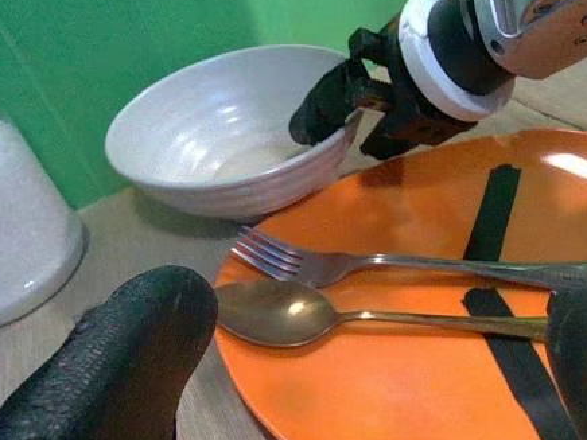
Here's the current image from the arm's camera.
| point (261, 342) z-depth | 24.5 cm |
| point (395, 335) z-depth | 24.1 cm |
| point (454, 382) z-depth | 21.5 cm |
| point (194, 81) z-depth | 38.5 cm |
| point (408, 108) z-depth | 25.5 cm |
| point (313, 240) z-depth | 30.0 cm |
